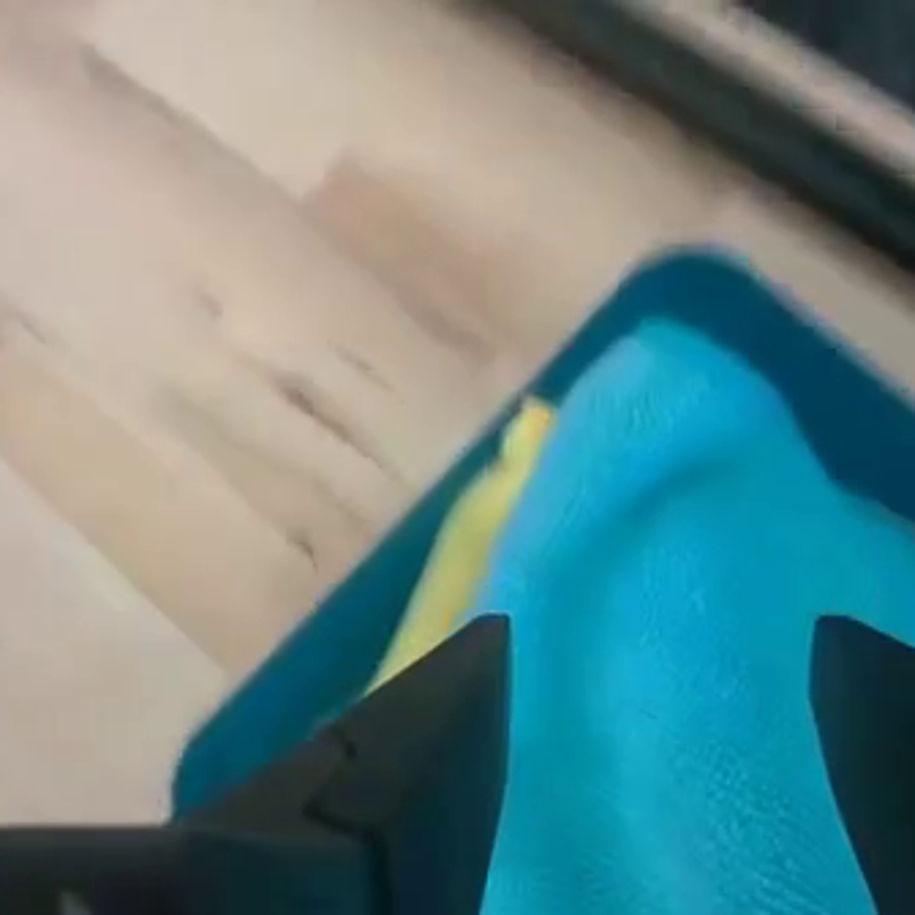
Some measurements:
Would moving the gripper 20 cm in its pointing direction leave it still before the heaped light blue towel @ (687, 543)?
(A) No (B) Yes
=> A
What's the forward offset of the yellow towel @ (469, 532) from the fingertips along the tool axis?
(A) 14.7 cm (B) 8.6 cm (C) 5.1 cm
=> B
Is the heaped light blue towel @ (687, 543) positioned to the left or right of the gripper in this frame?
(A) right (B) left
=> A
is the yellow towel @ (469, 532) on the gripper's right side
(A) No (B) Yes
=> A
